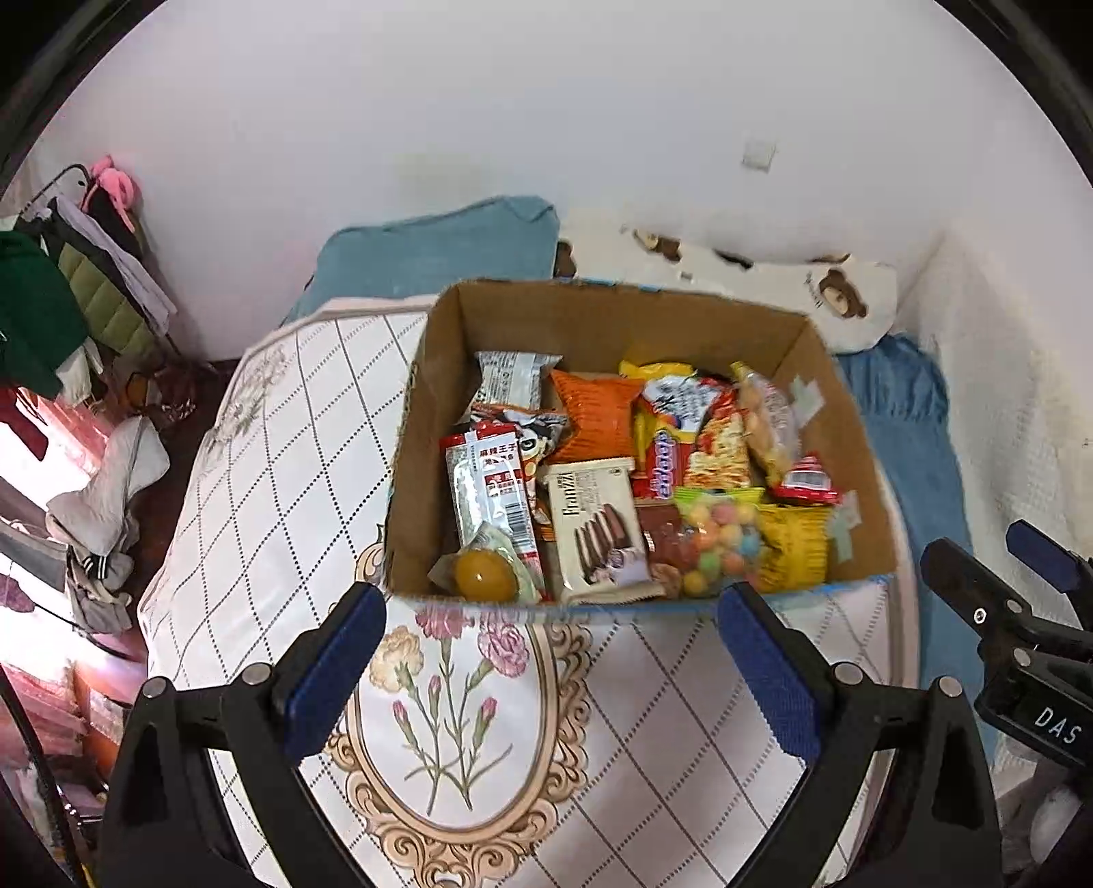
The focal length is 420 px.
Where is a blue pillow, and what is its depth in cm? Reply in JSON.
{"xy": [437, 253], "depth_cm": 95.4}
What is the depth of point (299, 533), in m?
0.31
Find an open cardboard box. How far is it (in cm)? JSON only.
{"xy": [615, 321], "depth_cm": 34.1}
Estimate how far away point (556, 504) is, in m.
0.30
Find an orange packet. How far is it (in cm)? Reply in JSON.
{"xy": [594, 417], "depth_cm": 32.1}
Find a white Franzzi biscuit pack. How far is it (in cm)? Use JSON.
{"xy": [598, 525], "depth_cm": 29.1}
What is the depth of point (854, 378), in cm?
86.1
